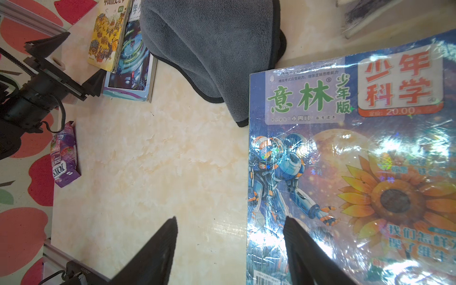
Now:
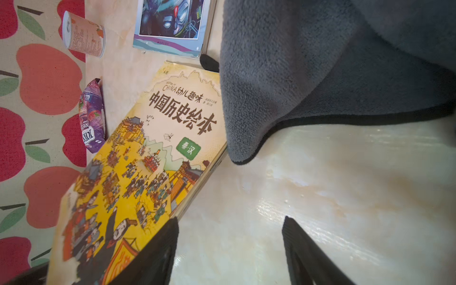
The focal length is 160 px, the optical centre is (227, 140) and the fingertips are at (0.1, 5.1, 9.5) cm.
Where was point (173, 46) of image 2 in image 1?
[130, 95]
